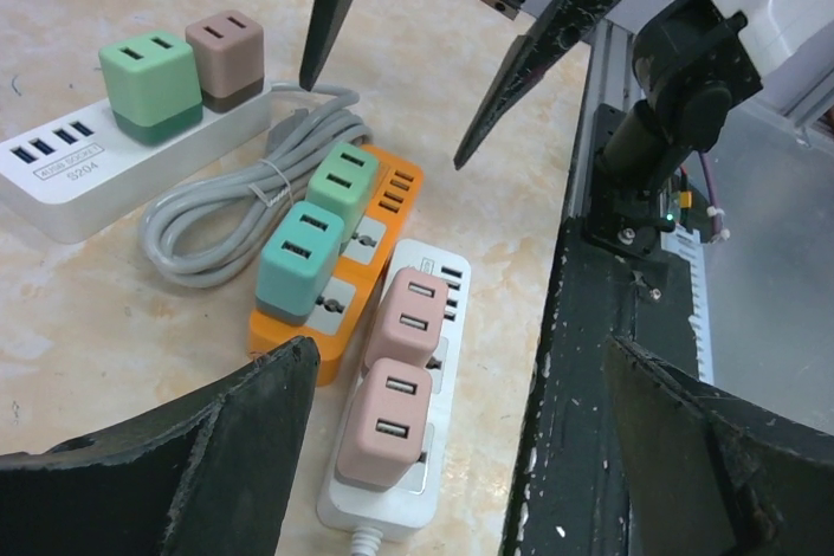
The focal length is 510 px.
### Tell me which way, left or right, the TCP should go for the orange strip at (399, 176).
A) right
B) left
B)

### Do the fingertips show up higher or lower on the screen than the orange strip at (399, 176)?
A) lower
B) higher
A)

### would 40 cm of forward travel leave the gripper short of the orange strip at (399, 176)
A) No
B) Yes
A)

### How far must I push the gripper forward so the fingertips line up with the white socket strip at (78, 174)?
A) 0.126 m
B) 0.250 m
A)

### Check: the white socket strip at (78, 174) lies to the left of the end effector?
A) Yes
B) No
A)

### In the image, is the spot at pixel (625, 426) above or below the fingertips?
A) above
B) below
B)

